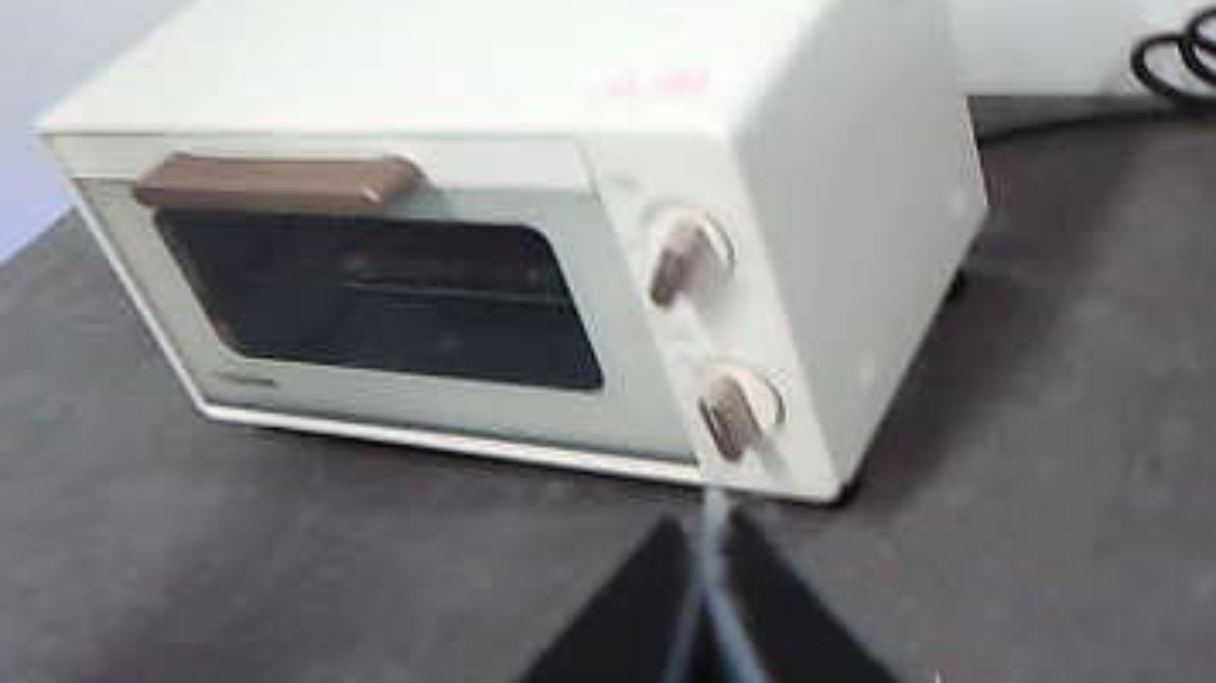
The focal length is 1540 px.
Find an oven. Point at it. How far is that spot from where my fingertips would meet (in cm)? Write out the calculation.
Where the fingertips would meet: at (709, 551), depth ~ 13.4 cm
Oven: at (565, 172), depth ~ 56.5 cm
Forward = object depth - fingertip depth = 56.5 - 13.4 = 43.1 cm
Right of the fingertips ~ -5.3 cm
Down from the fingertips ~ -5.6 cm
Distance = sqrt(forward**2 + right**2 + down**2) = sqrt(43.1**2 + (-5.3)**2 + (-5.6)**2) = 43.8 cm
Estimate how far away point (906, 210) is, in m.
0.66
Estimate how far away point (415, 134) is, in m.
0.59
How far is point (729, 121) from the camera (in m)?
0.53
